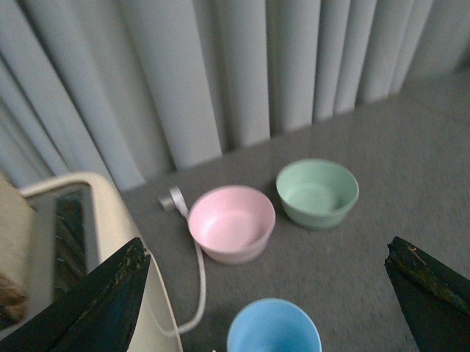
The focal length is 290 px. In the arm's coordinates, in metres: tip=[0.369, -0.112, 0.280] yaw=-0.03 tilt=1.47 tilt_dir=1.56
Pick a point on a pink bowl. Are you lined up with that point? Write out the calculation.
Pink bowl: pixel (232, 219)
Spot straight below the gripper: below the image
Offset right in the image ≈ -0.032 m
Offset up in the image ≈ 0.259 m
Image right, in the arm's axes = (cos(yaw), sin(yaw)) = (cos(-0.03), sin(-0.03)) = (1.000, -0.030)
Image up, in the arm's axes = (-sin(yaw), cos(yaw)) = (0.030, 1.000)
Move = offset right × image right + offset up × image up = -0.032 × (1.000, -0.030) + 0.259 × (0.030, 1.000) = (-0.024, 0.260) m
Target = tip + move = (0.369, -0.112) + (-0.024, 0.260) = (0.345, 0.148) m
Distance to move = √((-0.024)² + 0.260²) = 0.261 m
Lined up (within 0.02 m)? 0.261 ≥ 0.02, so no
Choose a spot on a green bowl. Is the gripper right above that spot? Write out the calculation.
Green bowl: pixel (317, 188)
Spot straight below the gripper: below the image
Offset right in the image ≈ 0.110 m
Offset up in the image ≈ 0.316 m
Image right, in the arm's axes = (cos(yaw), sin(yaw)) = (cos(-0.03), sin(-0.03)) = (1.000, -0.030)
Image up, in the arm's axes = (-sin(yaw), cos(yaw)) = (0.030, 1.000)
Move = offset right × image right + offset up × image up = 0.110 × (1.000, -0.030) + 0.316 × (0.030, 1.000) = (0.119, 0.313) m
Target = tip + move = (0.369, -0.112) + (0.119, 0.313) = (0.488, 0.201) m
Distance to move = √(0.119² + 0.313²) = 0.335 m
Lined up (within 0.02 m)? 0.335 ≥ 0.02, so no
